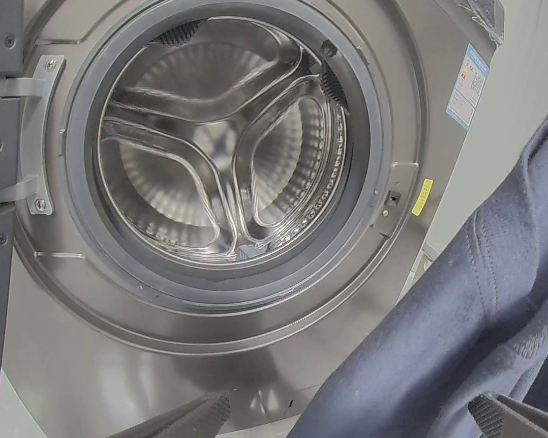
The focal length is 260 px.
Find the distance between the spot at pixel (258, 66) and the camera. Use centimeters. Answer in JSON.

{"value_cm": 48.4}

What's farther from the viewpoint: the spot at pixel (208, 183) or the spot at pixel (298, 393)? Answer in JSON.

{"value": "spot at pixel (208, 183)"}

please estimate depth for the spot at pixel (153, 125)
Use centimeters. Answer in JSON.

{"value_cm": 46.4}

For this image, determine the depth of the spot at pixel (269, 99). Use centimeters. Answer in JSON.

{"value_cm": 50.9}

